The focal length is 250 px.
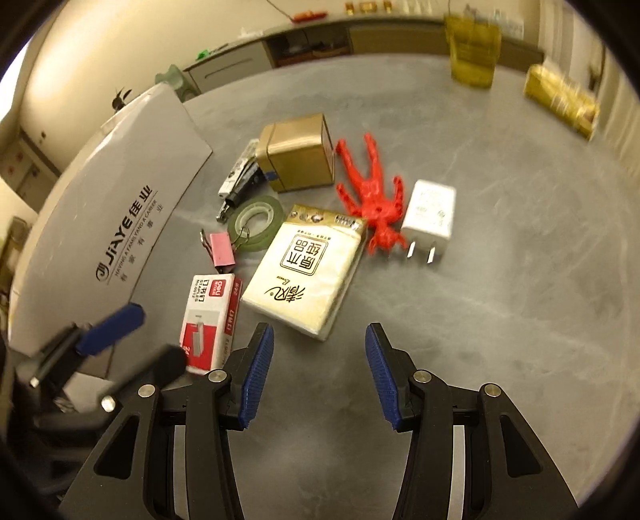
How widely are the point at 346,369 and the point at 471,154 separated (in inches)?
8.21

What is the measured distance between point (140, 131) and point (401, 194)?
24.5cm

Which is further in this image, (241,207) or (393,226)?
(241,207)

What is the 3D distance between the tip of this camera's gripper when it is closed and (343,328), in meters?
0.020

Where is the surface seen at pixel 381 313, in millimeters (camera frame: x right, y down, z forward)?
(38, 28, 141)

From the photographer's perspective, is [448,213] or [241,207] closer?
[448,213]

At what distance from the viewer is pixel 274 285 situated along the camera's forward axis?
0.451 ft

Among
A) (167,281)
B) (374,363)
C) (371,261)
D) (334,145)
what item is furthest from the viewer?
(334,145)

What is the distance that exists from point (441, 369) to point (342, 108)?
28.3cm

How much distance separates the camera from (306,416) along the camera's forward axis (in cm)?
12.3

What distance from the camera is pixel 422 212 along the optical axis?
13.9 cm

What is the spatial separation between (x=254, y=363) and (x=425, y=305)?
0.102 metres

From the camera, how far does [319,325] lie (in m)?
0.122

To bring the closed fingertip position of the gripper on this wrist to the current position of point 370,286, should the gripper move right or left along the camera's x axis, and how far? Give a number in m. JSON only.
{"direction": "right", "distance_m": 0.032}

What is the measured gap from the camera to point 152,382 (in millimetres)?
85

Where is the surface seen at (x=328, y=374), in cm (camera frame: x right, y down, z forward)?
(0.7, 6.3, 13.2)

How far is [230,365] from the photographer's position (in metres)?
0.085

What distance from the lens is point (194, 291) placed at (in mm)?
164

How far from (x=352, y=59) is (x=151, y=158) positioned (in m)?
0.394

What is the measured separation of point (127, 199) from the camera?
0.585 ft

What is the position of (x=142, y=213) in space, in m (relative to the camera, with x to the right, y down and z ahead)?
(-0.176, -0.053, 0.201)

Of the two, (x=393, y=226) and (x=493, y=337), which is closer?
(x=493, y=337)

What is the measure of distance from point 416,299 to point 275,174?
13.8cm

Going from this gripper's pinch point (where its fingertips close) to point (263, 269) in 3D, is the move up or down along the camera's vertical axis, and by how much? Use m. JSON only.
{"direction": "up", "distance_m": 0.034}

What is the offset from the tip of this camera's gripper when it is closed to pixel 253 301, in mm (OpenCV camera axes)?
(-38, -16, 9)

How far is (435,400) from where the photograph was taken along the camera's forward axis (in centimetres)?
6.2

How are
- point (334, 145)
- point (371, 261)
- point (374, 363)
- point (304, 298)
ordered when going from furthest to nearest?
point (334, 145)
point (371, 261)
point (304, 298)
point (374, 363)
